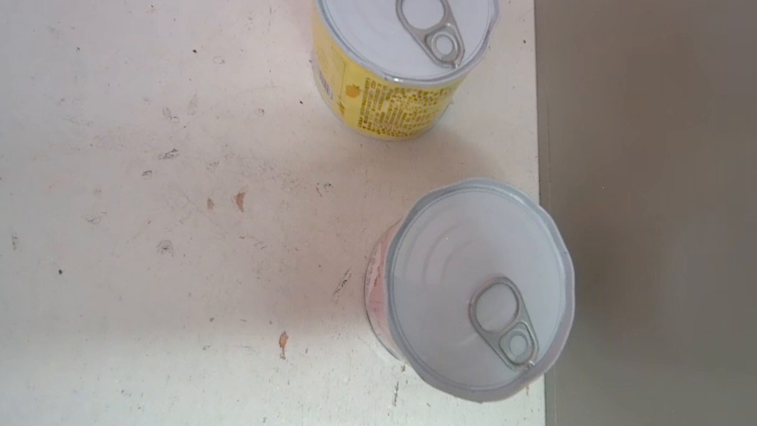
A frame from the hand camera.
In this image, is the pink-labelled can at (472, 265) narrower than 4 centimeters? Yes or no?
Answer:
No
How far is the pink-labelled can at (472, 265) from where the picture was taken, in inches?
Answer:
6.0
